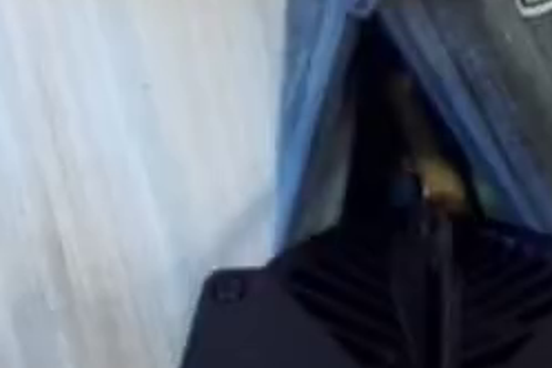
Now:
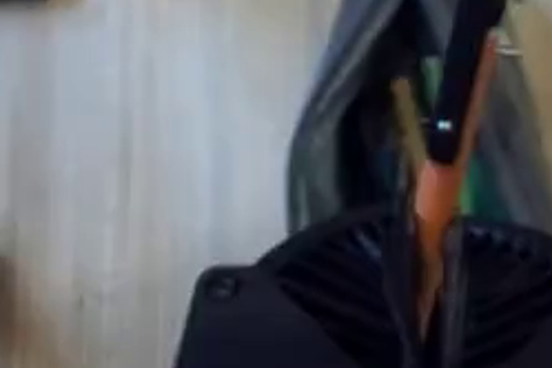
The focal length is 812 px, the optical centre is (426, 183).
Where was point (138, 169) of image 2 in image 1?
[74, 249]
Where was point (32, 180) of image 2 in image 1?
out of view
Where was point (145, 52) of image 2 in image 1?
[37, 80]
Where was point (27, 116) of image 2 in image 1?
out of view
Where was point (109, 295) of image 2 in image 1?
out of view
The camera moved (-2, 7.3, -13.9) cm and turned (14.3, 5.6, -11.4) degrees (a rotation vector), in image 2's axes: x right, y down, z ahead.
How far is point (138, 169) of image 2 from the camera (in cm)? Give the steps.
In image 1: (74, 249)
Lens distortion: small
Without the rotation = (74, 249) rotated by (-14.3, -5.6, 11.4) degrees = (-71, 381)
Parallax in y = 381 − 169 = 212 px
Pixels from centre = 381 − 183 = 198 px
Depth = (focal length × move down − pixels from centre × move ahead) / parallax = (812 × 7.3 − 198 × (-13.9)) / 212 = (5927.6 − (-2752.2)) / 212 = 8679.8 / 212 = 40.9 cm
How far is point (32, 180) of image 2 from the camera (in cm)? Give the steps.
In image 1: out of view, so can't triangulate
Estimated depth ≈ 41.0 cm
